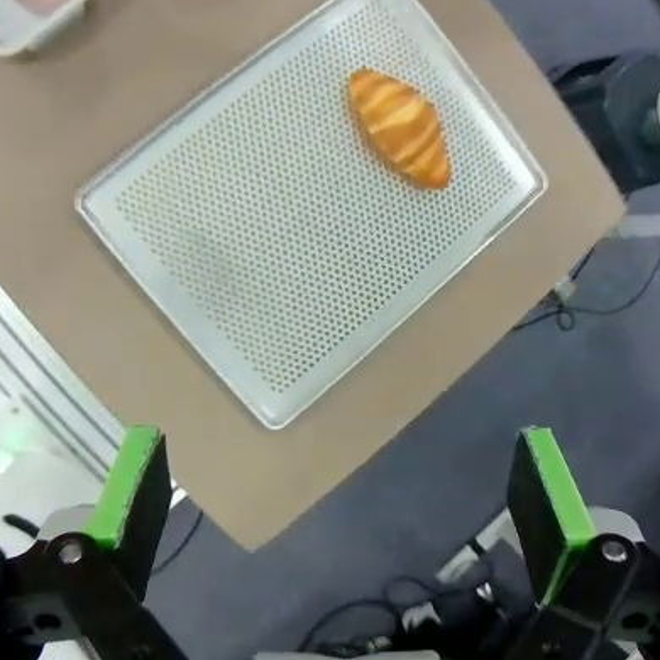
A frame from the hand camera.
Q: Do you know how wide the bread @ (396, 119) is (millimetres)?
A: 70 millimetres
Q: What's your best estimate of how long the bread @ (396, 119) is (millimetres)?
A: 138 millimetres
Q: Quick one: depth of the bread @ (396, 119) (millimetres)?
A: 576 millimetres
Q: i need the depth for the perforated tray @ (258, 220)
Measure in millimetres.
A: 599 millimetres
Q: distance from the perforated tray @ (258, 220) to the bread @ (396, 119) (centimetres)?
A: 17 centimetres
